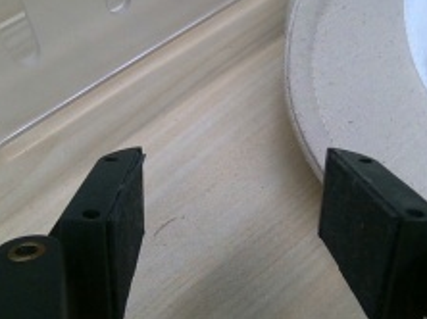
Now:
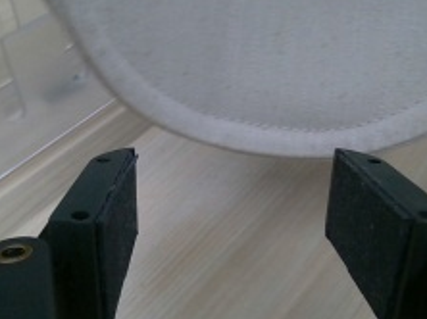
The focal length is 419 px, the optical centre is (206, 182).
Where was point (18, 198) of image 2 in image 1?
[183, 69]
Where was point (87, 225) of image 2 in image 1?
on the gripper
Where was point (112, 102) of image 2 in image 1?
out of view
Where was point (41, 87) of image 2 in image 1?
out of view
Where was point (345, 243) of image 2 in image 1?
on the gripper
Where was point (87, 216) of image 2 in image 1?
on the gripper
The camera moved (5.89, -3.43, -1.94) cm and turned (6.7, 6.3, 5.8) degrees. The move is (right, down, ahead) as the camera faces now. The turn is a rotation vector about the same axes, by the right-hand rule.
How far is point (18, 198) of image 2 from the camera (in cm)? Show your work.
Same point in image 1: (183, 69)
Lens distortion: small
Without the rotation = (183, 69) rotated by (-6.7, -6.3, -5.8) degrees = (129, 124)
Parallax in x = 129 - 18 = 111 px
Pixels from centre = 129 - 206 = -77 px
Depth = (focal length · move right - pixels from centre · move ahead) / parallax = (419 · 5.89 - (-77) · (-1.94)) / 111 = (2467.91 - 149.38) / 111 = 2318.53 / 111 = 20.9 cm
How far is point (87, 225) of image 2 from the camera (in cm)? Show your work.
Same point in image 1: it moves with the camera, so can't triangulate
Depth ≈ 7.3 cm
